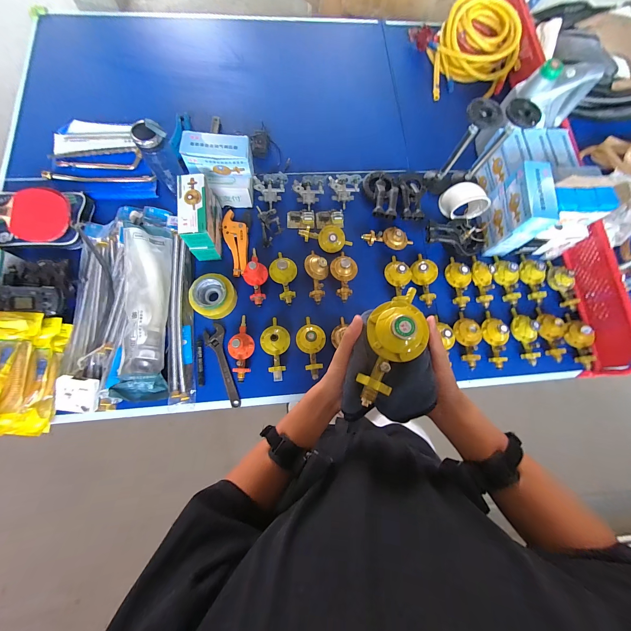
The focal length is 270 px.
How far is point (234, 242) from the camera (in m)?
0.831
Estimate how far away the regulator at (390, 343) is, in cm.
36.0
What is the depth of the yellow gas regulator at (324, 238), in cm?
85.1
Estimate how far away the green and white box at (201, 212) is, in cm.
78.3
